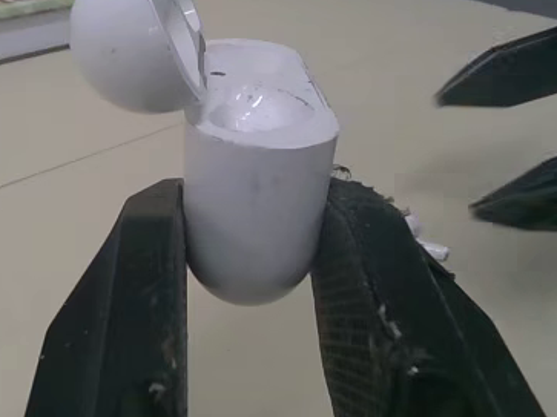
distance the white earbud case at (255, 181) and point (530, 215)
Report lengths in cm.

16 cm

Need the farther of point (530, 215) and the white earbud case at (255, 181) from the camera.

point (530, 215)

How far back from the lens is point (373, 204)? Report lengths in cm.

8 cm

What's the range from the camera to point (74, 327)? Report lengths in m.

0.06 m

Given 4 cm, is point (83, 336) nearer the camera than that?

no

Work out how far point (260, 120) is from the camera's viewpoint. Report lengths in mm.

78 mm

